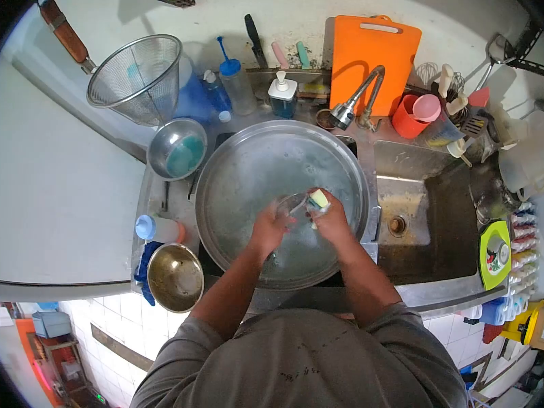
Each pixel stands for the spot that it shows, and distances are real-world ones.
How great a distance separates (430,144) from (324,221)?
52.1 centimetres

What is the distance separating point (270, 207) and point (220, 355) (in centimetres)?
32.1

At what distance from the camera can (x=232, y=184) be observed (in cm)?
60.6

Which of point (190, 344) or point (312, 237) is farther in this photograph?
point (312, 237)

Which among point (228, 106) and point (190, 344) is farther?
point (228, 106)

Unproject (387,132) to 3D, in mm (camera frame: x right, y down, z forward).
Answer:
(392, -245, 604)

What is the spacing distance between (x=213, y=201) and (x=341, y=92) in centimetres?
49.5

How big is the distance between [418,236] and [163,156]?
1.078 metres

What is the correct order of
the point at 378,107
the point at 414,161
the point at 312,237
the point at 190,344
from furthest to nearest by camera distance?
the point at 414,161, the point at 378,107, the point at 312,237, the point at 190,344

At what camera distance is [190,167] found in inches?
24.57

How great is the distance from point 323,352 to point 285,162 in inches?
19.86

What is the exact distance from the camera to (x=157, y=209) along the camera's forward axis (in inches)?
24.17

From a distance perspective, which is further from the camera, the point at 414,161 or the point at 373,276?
the point at 414,161

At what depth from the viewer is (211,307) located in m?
0.349

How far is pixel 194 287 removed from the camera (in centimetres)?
55.6

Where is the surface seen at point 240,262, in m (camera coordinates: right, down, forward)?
(-0.066, 0.120, 0.418)

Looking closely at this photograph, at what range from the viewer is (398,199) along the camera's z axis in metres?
0.832

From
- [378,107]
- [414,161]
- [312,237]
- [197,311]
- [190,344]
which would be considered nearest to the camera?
[190,344]

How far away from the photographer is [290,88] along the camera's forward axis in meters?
0.531

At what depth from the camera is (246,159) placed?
0.616 m

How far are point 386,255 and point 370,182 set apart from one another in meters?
0.397

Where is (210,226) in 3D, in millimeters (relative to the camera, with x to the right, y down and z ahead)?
(-179, 64, 582)

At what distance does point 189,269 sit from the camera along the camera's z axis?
0.564 metres
